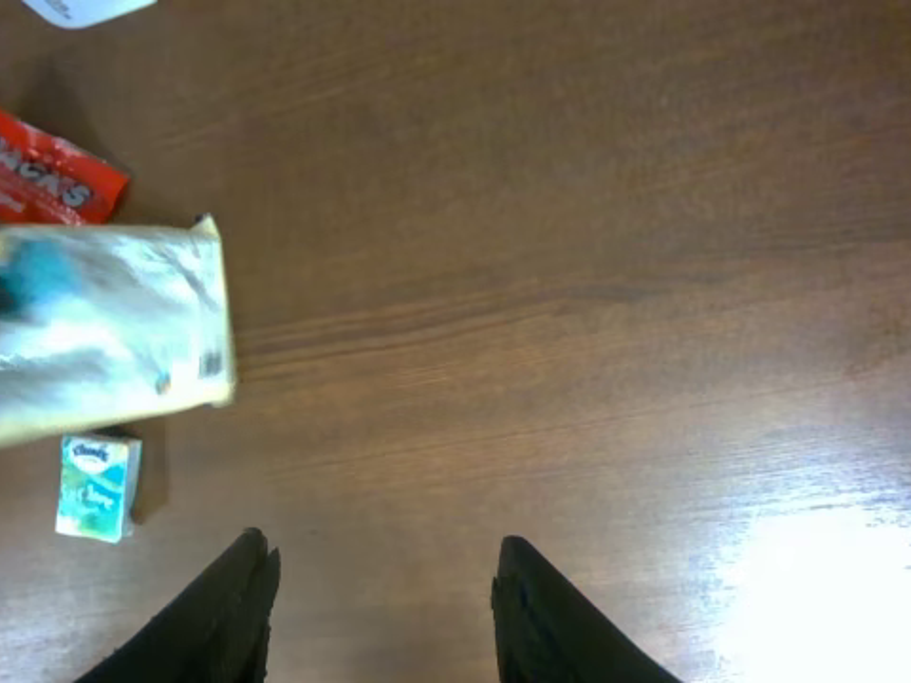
Question: Quick one: lateral offset from the jaws to the teal-and-white Kleenex tissue pack @ 101,461, in centimetres? No need to be exact.
Answer: left by 20

Question: how much further does the gripper need to advance to be level with the teal-and-white Kleenex tissue pack @ 101,461
Give it in centimetres. No need to be exact.
Answer: 29

